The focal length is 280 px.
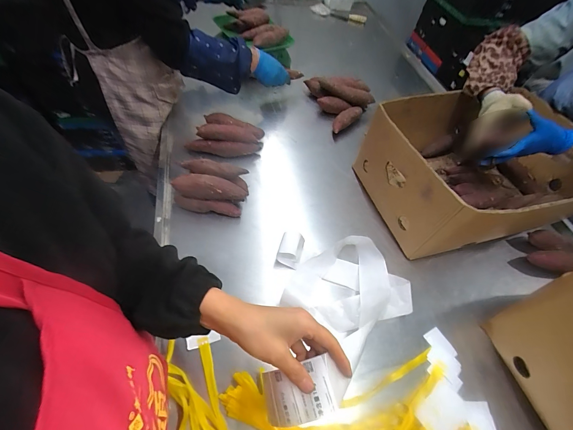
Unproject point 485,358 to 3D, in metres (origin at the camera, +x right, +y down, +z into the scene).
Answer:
(0.402, 0.289, 0.556)

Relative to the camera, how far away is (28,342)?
160mm

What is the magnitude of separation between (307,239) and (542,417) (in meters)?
0.527

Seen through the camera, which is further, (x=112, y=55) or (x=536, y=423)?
(x=112, y=55)

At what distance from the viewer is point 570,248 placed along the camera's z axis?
0.697m

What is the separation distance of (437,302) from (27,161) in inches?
28.08

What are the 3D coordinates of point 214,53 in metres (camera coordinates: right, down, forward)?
(-0.191, -0.427, 0.727)

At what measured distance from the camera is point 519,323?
510 millimetres

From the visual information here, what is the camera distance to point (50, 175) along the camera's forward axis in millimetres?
201

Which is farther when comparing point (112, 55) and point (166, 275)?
point (112, 55)

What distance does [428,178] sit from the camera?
567 mm

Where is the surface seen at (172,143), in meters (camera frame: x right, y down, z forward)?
(-0.352, -0.221, 0.853)

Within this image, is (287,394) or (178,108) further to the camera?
(178,108)

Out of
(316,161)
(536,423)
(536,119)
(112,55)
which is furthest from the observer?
(316,161)

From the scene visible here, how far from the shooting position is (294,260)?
629 millimetres

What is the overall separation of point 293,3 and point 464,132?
127.7 centimetres

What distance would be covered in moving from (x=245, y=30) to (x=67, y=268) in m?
1.070

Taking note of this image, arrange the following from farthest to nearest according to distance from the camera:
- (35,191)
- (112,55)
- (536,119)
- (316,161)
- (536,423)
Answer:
(316,161) > (112,55) > (536,119) > (536,423) > (35,191)

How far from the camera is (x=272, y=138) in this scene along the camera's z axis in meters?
0.905

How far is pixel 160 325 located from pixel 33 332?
6.29 inches

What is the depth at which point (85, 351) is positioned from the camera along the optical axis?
190 millimetres

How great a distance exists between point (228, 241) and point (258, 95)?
0.607 meters

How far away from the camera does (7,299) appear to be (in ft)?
0.523
